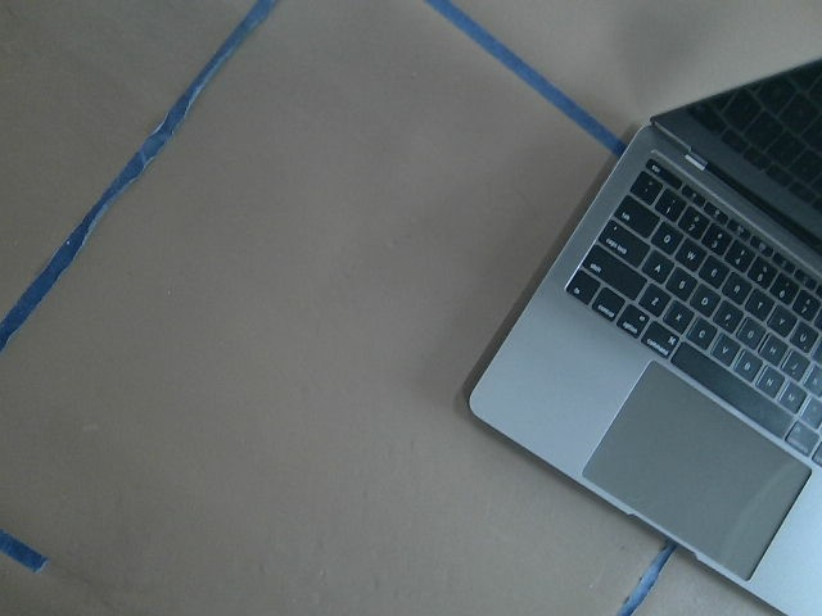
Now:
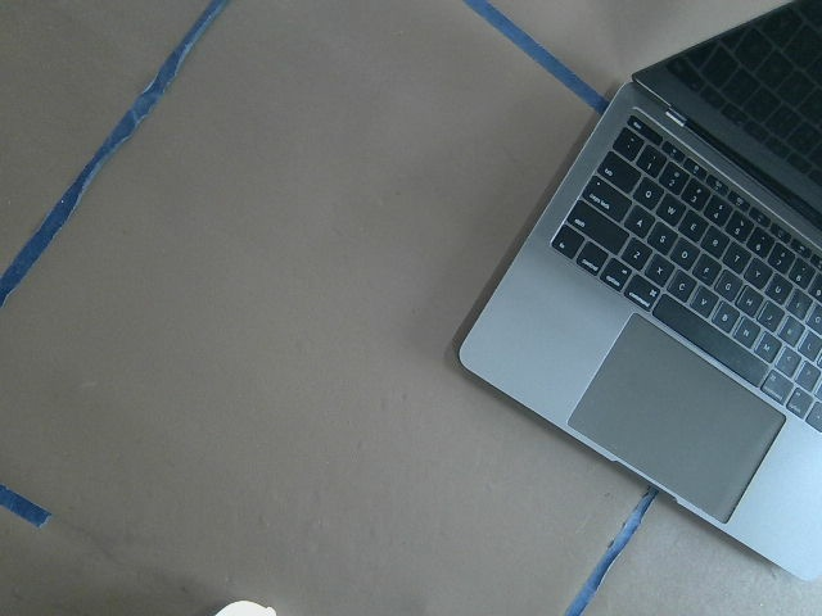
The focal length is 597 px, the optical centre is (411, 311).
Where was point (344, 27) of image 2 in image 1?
[357, 68]
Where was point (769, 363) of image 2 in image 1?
[794, 414]
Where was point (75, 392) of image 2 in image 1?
[76, 435]
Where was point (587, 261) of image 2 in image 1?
[603, 307]
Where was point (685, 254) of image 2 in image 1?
[705, 301]
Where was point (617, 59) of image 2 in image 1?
[635, 101]
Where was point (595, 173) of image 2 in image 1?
[612, 218]
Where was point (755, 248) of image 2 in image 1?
[779, 295]
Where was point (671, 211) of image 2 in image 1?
[691, 256]
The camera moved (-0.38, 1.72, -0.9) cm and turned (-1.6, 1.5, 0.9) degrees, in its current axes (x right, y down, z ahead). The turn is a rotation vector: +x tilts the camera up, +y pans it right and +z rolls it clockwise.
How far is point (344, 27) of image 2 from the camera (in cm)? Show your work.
Match in image 1: (357, 68)
Lens distortion: small
With the camera's turn undone = (357, 68) rotated by (1.6, -1.5, -0.9) degrees = (336, 49)
Parallax in y = 49 - 27 = 22 px
Pixels from centre = 49 - 311 = -262 px
Depth = (focal length * move down - pixels from centre * move ahead) / parallax = (597 * 1.72 - (-262) * (-0.9)) / 22 = (1026.84 - 235.8) / 22 = 791.04 / 22 = 36.0 cm
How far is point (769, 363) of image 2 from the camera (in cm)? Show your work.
Match in image 1: (794, 414)
Lens distortion: small
With the camera's turn undone = (794, 414) rotated by (1.6, -1.5, -0.9) degrees = (772, 390)
Parallax in y = 390 - 363 = 27 px
Pixels from centre = 390 - 311 = 79 px
Depth = (focal length * move down - pixels from centre * move ahead) / parallax = (597 * 1.72 - 79 * (-0.9)) / 27 = (1026.84 - (-71.1)) / 27 = 1097.94 / 27 = 40.7 cm
